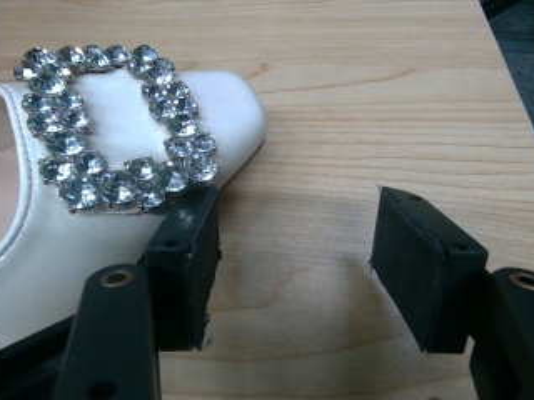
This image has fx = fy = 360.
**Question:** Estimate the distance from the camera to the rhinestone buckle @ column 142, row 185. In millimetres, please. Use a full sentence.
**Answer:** The camera is separated from the rhinestone buckle @ column 142, row 185 by 95 mm.

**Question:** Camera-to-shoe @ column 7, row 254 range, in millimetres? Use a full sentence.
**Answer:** From the lens, the shoe @ column 7, row 254 is about 84 mm away.

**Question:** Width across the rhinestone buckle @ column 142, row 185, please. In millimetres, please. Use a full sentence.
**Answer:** To grasp the rhinestone buckle @ column 142, row 185, the gripper must open about 43 mm.

